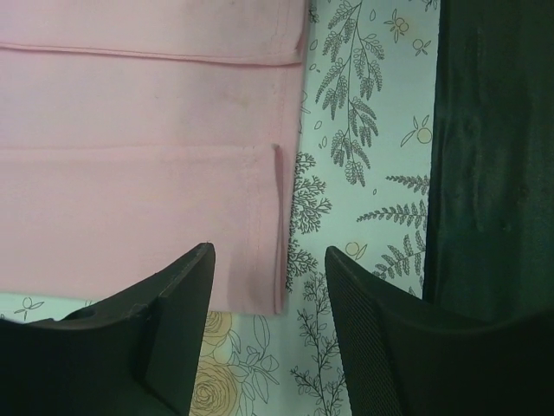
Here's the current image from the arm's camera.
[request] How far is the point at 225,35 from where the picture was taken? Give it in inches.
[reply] 8.0
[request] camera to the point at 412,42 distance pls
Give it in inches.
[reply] 7.4
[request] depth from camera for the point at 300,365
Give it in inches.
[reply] 7.3
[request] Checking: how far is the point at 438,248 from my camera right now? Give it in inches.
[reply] 7.1
